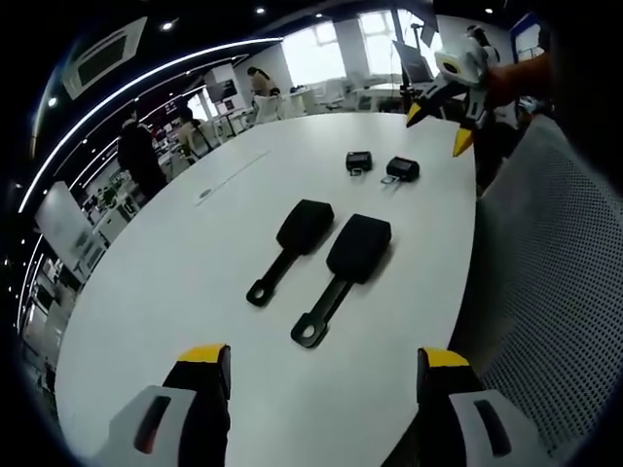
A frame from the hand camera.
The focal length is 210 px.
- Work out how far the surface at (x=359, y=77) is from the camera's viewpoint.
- Depth: 254.9 centimeters.
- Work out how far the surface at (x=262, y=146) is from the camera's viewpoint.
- Depth: 60.5 centimeters.
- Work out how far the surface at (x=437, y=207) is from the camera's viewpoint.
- Depth: 26.0 centimeters.
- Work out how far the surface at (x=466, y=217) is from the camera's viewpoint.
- Depth: 23.6 centimeters.
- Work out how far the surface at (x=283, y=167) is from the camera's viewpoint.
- Depth: 43.9 centimeters.
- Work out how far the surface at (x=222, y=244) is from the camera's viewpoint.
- Depth: 30.8 centimeters.
